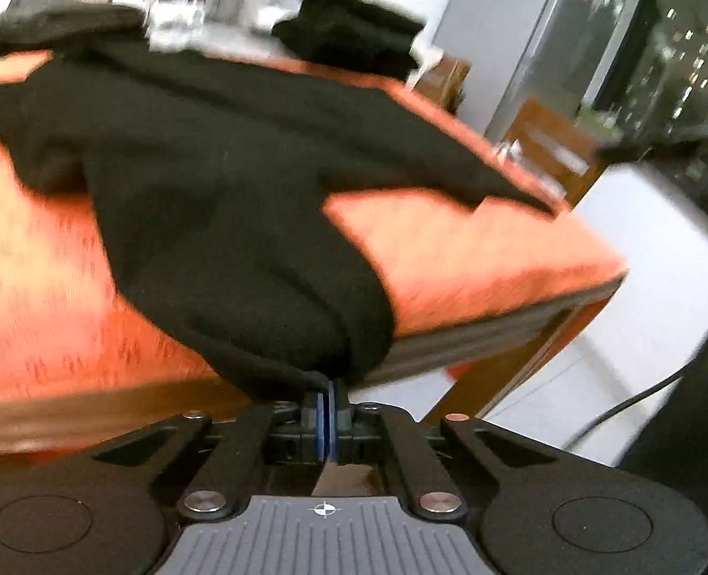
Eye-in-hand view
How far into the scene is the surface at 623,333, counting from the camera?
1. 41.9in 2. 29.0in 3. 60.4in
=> 3
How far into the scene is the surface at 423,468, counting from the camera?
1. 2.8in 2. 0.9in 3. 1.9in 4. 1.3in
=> 1
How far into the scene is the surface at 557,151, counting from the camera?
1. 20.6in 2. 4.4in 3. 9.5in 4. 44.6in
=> 4
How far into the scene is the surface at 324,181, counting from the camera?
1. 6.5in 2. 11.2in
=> 2
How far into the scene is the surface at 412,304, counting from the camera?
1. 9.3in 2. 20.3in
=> 1
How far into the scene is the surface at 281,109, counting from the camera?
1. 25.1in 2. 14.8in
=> 2
